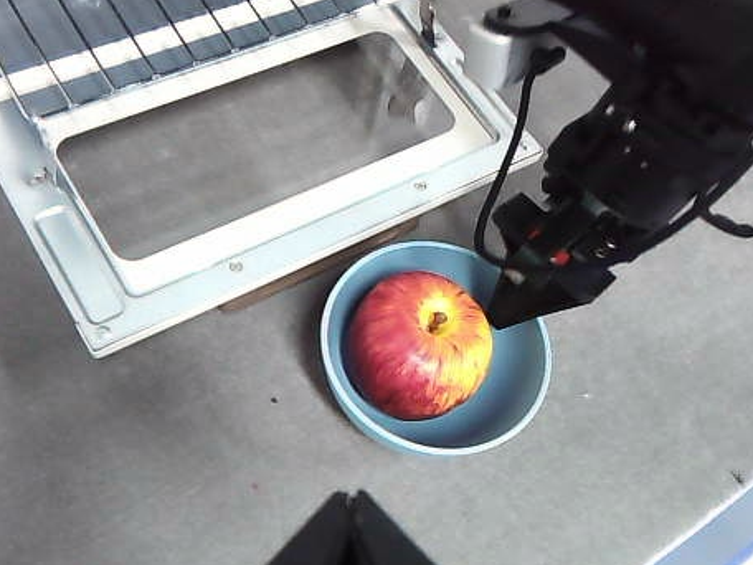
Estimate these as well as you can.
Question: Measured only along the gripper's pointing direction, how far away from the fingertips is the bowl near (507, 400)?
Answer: 25.5 cm in the pointing direction.

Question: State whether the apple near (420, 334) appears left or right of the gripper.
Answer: Hmm, right.

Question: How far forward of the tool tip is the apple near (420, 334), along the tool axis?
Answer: 24.3 cm or so.

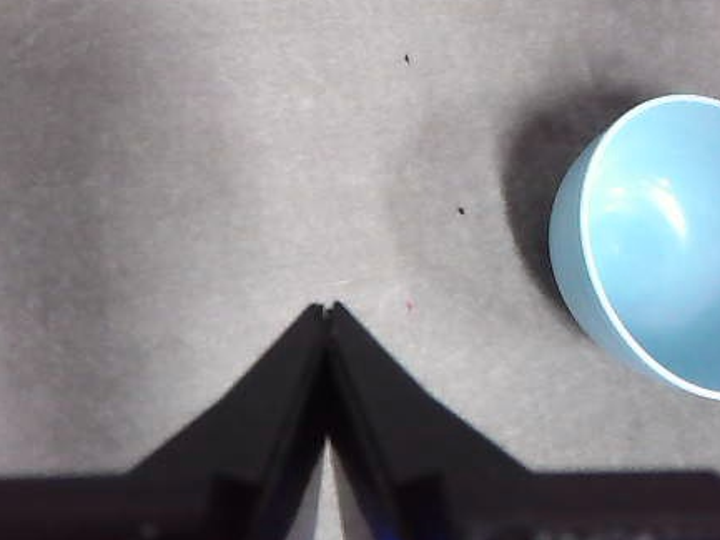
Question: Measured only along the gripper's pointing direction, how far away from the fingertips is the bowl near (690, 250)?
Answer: 20.9 cm in the pointing direction.

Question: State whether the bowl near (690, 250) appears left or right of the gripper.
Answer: Hmm, right.

